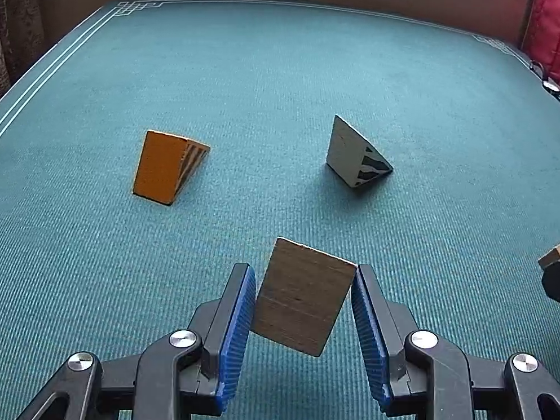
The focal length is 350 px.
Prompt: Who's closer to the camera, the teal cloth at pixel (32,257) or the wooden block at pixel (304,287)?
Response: wooden block

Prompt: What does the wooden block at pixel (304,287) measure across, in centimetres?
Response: 2.9

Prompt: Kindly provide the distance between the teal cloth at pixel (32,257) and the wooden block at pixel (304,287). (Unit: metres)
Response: 0.162

